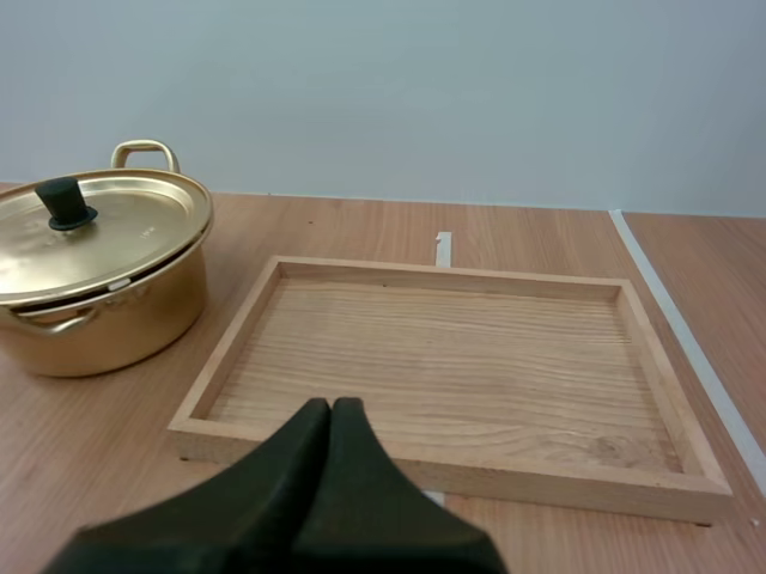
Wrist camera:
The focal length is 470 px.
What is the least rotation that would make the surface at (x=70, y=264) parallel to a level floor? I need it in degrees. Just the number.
4
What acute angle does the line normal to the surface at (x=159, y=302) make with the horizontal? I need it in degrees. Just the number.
14
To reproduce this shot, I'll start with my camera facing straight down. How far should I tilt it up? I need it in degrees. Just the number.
53
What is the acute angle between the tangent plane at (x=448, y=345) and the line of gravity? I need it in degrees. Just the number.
90
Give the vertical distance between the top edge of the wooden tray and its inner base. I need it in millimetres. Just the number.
16
